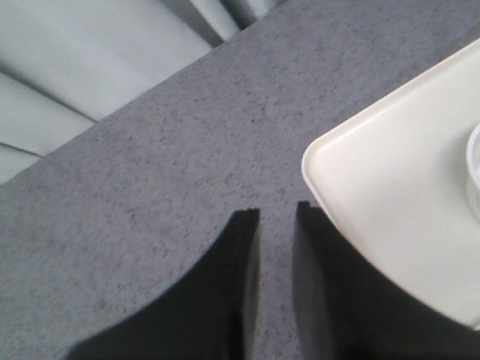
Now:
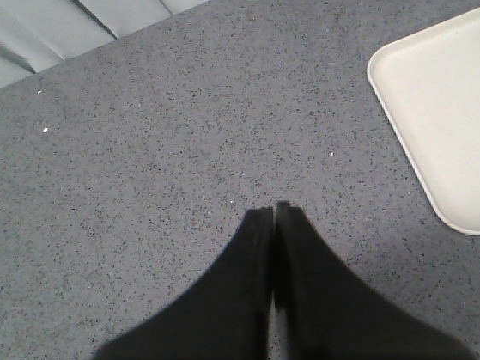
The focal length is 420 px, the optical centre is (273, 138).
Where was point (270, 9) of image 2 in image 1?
[196, 106]
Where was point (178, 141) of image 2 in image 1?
[124, 273]
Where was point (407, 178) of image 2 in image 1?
hidden
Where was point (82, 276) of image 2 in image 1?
out of view
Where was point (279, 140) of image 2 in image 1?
hidden
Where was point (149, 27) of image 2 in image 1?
[74, 140]
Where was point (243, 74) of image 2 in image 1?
[179, 184]
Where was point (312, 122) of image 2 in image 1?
hidden
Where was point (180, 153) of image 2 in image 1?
[128, 287]
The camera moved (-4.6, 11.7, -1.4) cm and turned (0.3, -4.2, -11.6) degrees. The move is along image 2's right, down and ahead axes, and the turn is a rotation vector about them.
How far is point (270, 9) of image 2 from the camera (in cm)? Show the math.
In image 1: (196, 106)
Lens distortion: small
With the camera's turn undone = (196, 106) rotated by (-0.3, 4.2, 11.6) degrees = (235, 97)
Disparity in y = 97 - 9 = 88 px
Pixels from centre = 97 - 138 = -41 px
Depth = (focal length * move down - pixels from centre * move ahead) / disparity = (420 * 11.7 - (-41) * (-1.4)) / 88 = (4914 - 57.4) / 88 = 4856.6 / 88 = 55.2 cm
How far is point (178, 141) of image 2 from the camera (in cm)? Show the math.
In image 1: (124, 273)
Lens distortion: small
With the camera's turn undone = (124, 273) rotated by (-0.3, 4.2, 11.6) degrees = (134, 243)
Disparity in y = 243 - 141 = 102 px
Pixels from centre = 243 - 138 = 105 px
Depth = (focal length * move down - pixels from centre * move ahead) / disparity = (420 * 11.7 - 105 * (-1.4)) / 102 = (4914 - (-147)) / 102 = 5061 / 102 = 49.6 cm
